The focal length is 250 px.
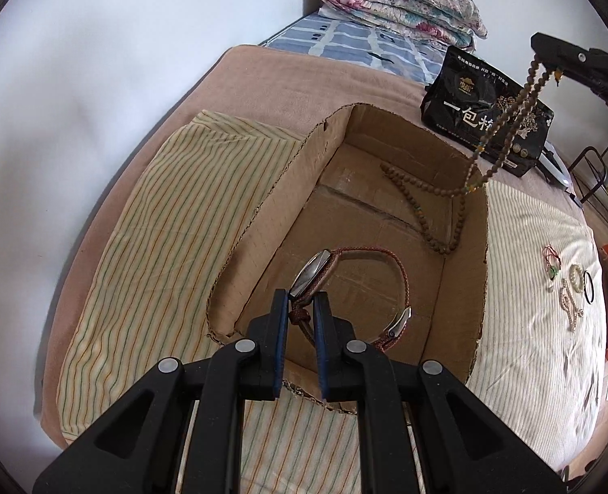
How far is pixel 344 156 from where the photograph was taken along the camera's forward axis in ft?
0.875

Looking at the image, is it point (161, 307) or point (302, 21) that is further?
point (302, 21)

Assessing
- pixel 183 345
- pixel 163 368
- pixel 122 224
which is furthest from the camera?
pixel 122 224

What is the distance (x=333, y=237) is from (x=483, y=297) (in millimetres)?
141

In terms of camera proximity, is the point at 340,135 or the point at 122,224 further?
the point at 340,135

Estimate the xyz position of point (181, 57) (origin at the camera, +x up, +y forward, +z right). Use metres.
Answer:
(0.298, 0.275, -0.194)

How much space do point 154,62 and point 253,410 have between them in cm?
42.3

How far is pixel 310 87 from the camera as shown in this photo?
1.153 ft

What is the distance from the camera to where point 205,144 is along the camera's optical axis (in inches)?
10.39

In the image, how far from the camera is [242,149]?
26.3cm

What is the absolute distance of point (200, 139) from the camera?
26.6 centimetres

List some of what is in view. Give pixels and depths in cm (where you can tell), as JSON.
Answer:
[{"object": "black ring", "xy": [588, 288]}, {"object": "wristwatch", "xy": [313, 277], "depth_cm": 12.2}, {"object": "open cardboard box", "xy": [466, 287], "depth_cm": 17.7}, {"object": "necklace", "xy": [500, 121]}, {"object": "box floor", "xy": [395, 232], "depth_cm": 23.3}]

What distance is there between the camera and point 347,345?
81 millimetres

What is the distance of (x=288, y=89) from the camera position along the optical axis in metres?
0.342

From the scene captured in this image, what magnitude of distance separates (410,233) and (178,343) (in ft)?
0.773

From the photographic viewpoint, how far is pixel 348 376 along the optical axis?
0.070 m

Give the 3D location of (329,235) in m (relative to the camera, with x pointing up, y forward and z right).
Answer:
(0.010, 0.225, 0.023)

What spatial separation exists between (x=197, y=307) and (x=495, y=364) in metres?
0.299
